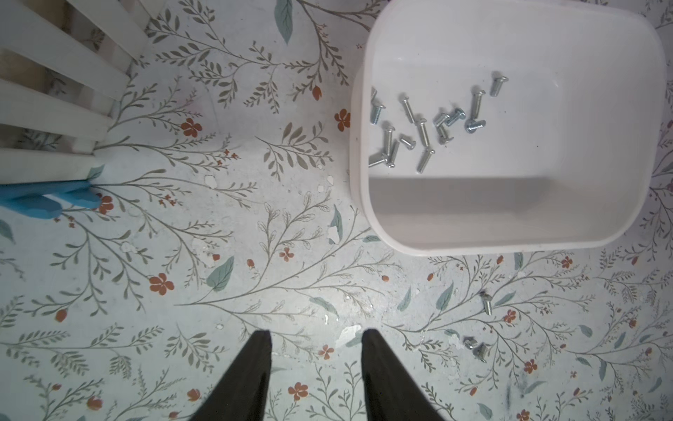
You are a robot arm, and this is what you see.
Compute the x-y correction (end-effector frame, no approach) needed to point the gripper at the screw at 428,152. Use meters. 0.099 to the right, 0.034 up
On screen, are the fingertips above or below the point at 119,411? above
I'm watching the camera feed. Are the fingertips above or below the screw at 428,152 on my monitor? below
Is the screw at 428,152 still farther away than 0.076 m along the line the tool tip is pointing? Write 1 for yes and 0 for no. 1
